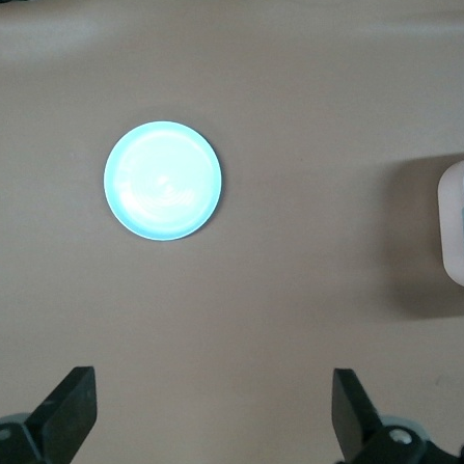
Input: Give your best guess for how wide the light blue plate at pixel [163, 174] is.
Output: 18.5 cm
Input: What distance is the light blue plate at pixel [163, 174] from the camera at?
Output: 63.9 cm
